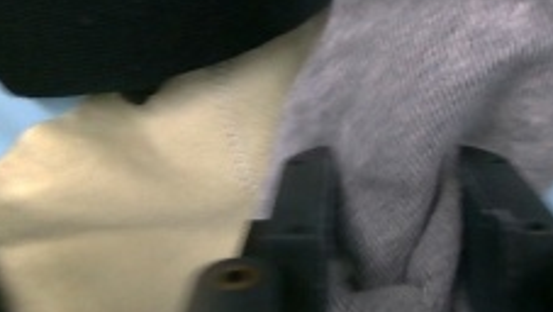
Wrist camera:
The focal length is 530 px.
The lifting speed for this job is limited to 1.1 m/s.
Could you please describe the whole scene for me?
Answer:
This is a blurry close-up of soft fabrics, with a cream one on the left, a grey one on the right and a black one at the top left. Two dark gripper fingers reach in from the bottom, on either side of part of the grey fabric. Small patches of light blue show at the edges.
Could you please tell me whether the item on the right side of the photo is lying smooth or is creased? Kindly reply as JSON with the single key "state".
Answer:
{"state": "creased"}
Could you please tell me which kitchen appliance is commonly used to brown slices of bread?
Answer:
A toaster
What is the distance between the camera and the cream cloth at (140,223)? A rough figure will do. Say it as you would aloud.
Answer:
Thirteen centimetres
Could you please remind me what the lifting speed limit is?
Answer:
1.1 m/s
Say whether the point at (125,293) is located less than 20 centimetres from the camera that shot this.
Answer:
Yes
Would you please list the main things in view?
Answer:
Black, cream and grey fabrics; dark gripper fingers
